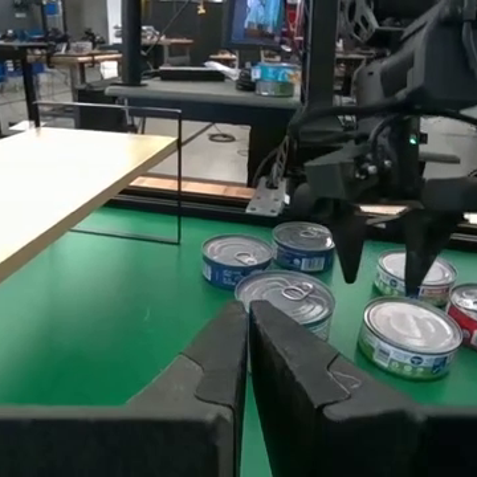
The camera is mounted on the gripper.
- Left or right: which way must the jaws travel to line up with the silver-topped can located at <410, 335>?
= right
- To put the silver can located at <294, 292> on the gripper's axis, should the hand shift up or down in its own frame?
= down
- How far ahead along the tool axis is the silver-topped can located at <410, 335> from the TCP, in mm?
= 229
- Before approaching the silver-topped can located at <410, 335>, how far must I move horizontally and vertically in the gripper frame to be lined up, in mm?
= 166 right; 150 down
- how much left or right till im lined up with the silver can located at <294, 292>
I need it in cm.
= 6.4 right
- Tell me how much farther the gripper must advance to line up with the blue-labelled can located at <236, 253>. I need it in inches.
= 15.0
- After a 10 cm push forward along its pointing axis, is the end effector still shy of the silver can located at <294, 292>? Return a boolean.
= true
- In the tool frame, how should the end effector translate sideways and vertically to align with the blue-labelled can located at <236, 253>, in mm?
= 21 right; 132 down
